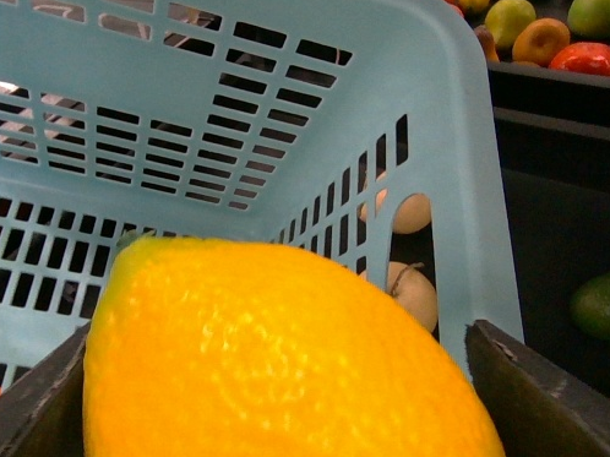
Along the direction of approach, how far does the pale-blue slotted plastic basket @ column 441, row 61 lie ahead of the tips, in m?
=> ~0.125 m
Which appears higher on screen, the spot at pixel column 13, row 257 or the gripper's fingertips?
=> the spot at pixel column 13, row 257
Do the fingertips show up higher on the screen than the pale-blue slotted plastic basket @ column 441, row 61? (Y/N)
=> N
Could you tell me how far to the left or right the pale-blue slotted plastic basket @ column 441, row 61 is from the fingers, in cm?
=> right: 7.0 cm
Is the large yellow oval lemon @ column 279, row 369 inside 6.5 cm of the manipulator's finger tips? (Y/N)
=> Y
